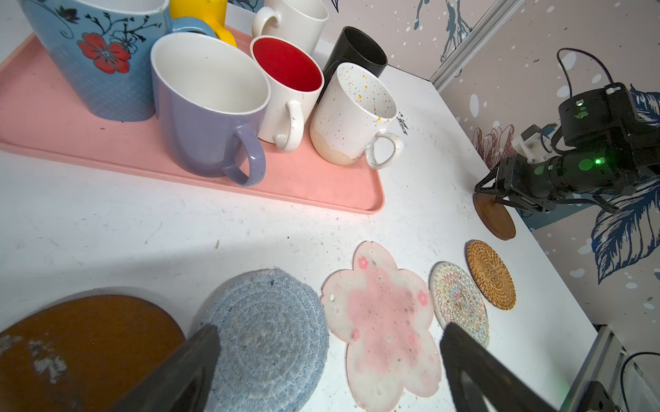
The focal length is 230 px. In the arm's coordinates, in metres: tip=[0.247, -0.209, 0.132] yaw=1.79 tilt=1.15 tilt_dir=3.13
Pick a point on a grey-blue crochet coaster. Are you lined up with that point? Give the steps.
Grey-blue crochet coaster: at (266, 313)
Where the gripper would land if it went straight down: (256, 356)
Gap right in the image ~ 0.004 m
Gap up in the image ~ 0.029 m
Image right, in the arm's axes = (cos(yaw), sin(yaw)) = (cos(1.79), sin(1.79)) = (-0.217, 0.976)
Image up, in the arm's axes = (-sin(yaw), cos(yaw)) = (-0.976, -0.217)
Move = gap right * image right + gap up * image up = 0.004 * (-0.217, 0.976) + 0.029 * (-0.976, -0.217) = (-0.029, -0.002) m
Goal = tip + move = (0.247, -0.209) + (-0.029, -0.002) = (0.218, -0.211) m
Distance to move = sqrt((-0.029)**2 + (-0.002)**2) = 0.029 m
Lined up (within 0.02 m)? 0.029 >= 0.02, so no
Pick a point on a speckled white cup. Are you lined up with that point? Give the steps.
Speckled white cup: at (356, 110)
Where the gripper would land if it went straight down: (256, 356)
Gap right in the image ~ 0.050 m
Gap up in the image ~ 0.210 m
Image right, in the arm's axes = (cos(yaw), sin(yaw)) = (cos(1.79), sin(1.79)) = (-0.217, 0.976)
Image up, in the arm's axes = (-sin(yaw), cos(yaw)) = (-0.976, -0.217)
Move = gap right * image right + gap up * image up = 0.050 * (-0.217, 0.976) + 0.210 * (-0.976, -0.217) = (-0.216, 0.003) m
Goal = tip + move = (0.247, -0.209) + (-0.216, 0.003) = (0.031, -0.206) m
Distance to move = sqrt((-0.216)**2 + 0.003**2) = 0.216 m
Lined up (within 0.02 m)? 0.216 >= 0.02, so no
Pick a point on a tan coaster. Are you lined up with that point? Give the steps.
Tan coaster: at (489, 271)
Where the gripper would land if it went straight down: (256, 356)
Gap right in the image ~ 0.363 m
Gap up in the image ~ 0.121 m
Image right, in the arm's axes = (cos(yaw), sin(yaw)) = (cos(1.79), sin(1.79)) = (-0.217, 0.976)
Image up, in the arm's axes = (-sin(yaw), cos(yaw)) = (-0.976, -0.217)
Move = gap right * image right + gap up * image up = 0.363 * (-0.217, 0.976) + 0.121 * (-0.976, -0.217) = (-0.197, 0.328) m
Goal = tip + move = (0.247, -0.209) + (-0.197, 0.328) = (0.050, 0.119) m
Distance to move = sqrt((-0.197)**2 + 0.328**2) = 0.383 m
Lined up (within 0.02 m)? 0.383 >= 0.02, so no
